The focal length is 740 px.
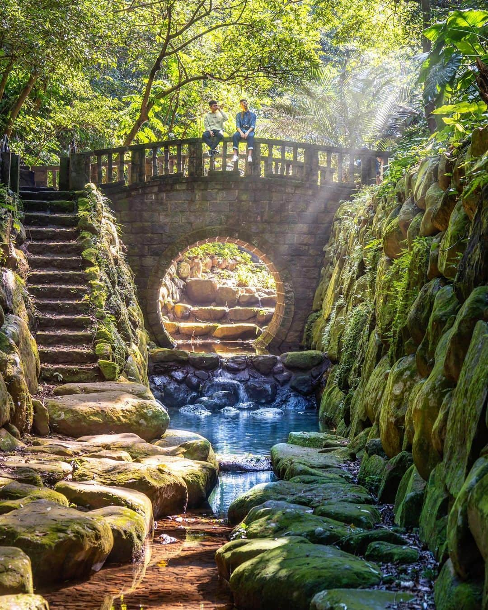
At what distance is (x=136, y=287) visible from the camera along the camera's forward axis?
50.5 feet

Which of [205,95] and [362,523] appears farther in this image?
[205,95]

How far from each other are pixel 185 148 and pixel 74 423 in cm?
1314

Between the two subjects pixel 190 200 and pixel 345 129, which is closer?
pixel 190 200

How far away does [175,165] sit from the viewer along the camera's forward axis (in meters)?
18.1

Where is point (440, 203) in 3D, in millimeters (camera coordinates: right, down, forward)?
(1560, -804, 5859)

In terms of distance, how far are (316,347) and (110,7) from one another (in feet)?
26.7

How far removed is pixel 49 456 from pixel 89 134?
14855 millimetres

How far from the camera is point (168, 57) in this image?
1842 centimetres

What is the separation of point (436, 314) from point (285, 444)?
330cm

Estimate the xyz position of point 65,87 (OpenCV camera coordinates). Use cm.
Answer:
(-407, -494, 1678)

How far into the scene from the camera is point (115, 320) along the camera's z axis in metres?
9.83

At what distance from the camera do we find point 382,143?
20.0 meters

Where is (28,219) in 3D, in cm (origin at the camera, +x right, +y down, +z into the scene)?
(-331, -131, 1130)

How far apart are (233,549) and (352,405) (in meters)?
4.47

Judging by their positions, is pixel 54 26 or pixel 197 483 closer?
pixel 197 483

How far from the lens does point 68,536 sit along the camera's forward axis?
157 inches

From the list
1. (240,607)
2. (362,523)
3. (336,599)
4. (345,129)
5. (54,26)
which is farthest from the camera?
(345,129)

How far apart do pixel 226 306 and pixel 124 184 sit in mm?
9806

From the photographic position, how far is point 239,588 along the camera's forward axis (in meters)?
3.82

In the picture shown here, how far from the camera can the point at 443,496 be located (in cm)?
392

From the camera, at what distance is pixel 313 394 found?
1316cm

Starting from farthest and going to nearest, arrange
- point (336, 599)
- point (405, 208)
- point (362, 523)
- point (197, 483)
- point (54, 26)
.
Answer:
point (54, 26), point (405, 208), point (197, 483), point (362, 523), point (336, 599)
